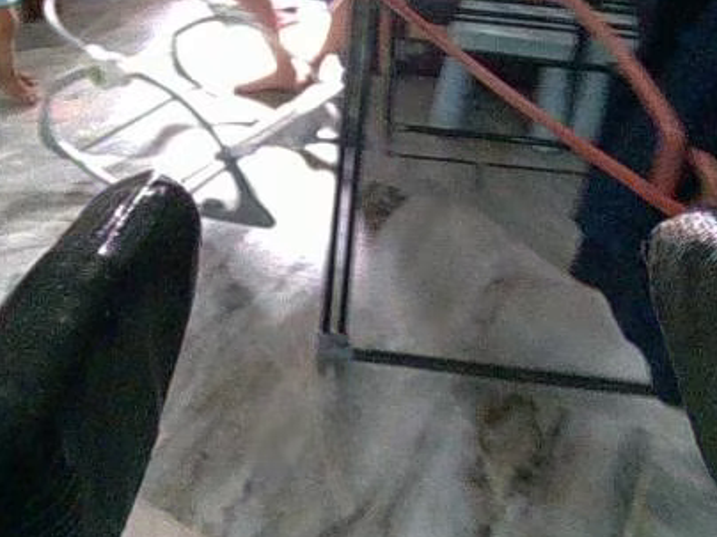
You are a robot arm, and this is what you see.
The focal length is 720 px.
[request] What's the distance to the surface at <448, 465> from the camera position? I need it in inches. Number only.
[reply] 39.0
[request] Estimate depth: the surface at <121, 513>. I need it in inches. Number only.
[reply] 3.1
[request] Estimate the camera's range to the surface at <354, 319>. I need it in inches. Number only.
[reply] 47.4
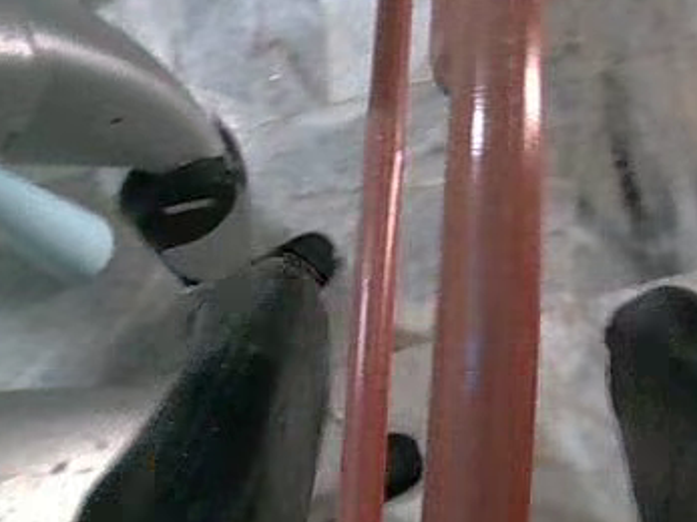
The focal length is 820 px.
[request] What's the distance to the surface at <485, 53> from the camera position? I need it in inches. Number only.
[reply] 4.5
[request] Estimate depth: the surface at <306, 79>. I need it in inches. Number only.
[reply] 38.4
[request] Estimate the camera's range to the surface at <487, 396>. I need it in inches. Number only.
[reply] 3.7
